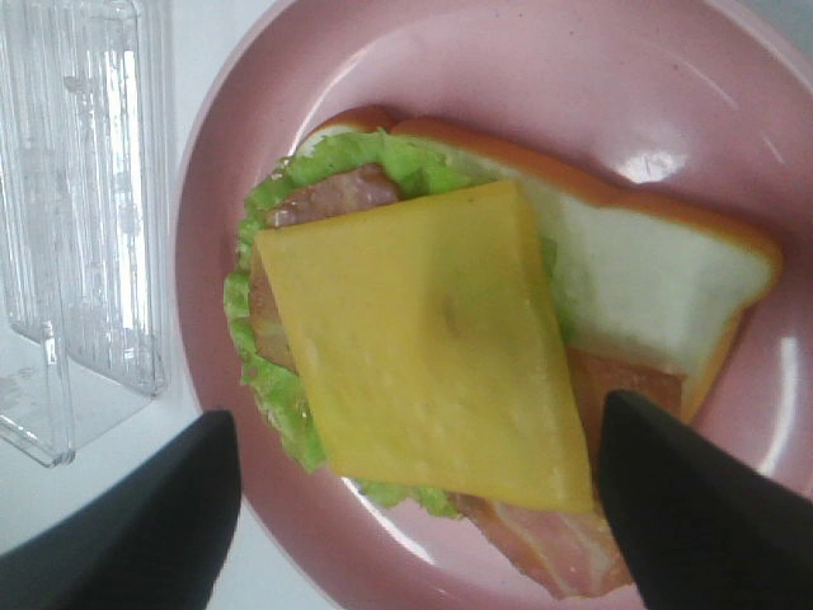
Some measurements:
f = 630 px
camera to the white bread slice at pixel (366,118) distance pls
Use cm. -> 17.6 centimeters.
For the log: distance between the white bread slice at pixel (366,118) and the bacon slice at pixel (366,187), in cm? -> 2.2 centimeters.
